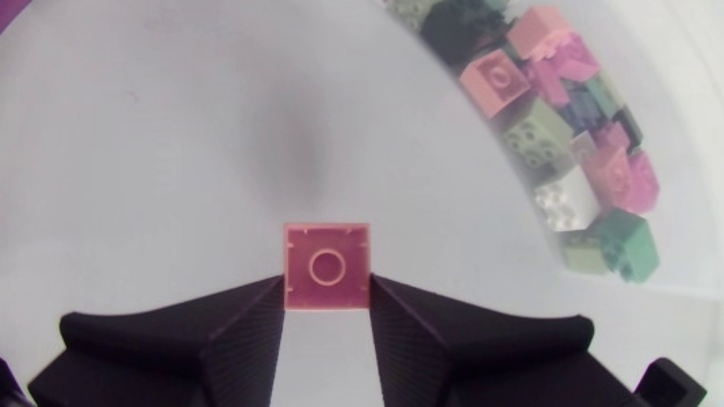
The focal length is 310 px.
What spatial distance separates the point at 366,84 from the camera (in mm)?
171

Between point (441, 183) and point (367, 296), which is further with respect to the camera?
point (441, 183)

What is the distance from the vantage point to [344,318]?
0.468 feet

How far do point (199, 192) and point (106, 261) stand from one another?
0.073 meters

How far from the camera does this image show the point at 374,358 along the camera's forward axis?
5.53 inches

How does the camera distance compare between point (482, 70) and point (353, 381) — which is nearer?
point (353, 381)

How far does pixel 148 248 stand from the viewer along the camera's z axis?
0.439ft

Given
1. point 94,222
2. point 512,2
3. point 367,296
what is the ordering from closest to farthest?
point 367,296
point 94,222
point 512,2

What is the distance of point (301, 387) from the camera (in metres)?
0.132

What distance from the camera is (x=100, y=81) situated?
0.482 ft

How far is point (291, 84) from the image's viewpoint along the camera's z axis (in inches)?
6.48

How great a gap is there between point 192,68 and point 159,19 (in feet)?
0.231

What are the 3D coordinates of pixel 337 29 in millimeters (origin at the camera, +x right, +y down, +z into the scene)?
(-14, -114, 178)

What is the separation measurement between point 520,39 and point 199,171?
199mm

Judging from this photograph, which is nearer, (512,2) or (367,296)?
(367,296)

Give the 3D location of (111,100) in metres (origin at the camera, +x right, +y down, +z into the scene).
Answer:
(-0.164, -0.070, 0.146)

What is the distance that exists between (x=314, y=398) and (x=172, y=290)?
0.301 ft

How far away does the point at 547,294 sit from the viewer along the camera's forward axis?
161mm

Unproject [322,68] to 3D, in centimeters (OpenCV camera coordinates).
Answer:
(-2.2, -8.0, 17.0)

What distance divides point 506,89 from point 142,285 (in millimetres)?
231

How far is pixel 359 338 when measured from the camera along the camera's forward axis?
142 millimetres

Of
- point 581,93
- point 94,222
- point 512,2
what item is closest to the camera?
point 94,222

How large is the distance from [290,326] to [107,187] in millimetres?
134
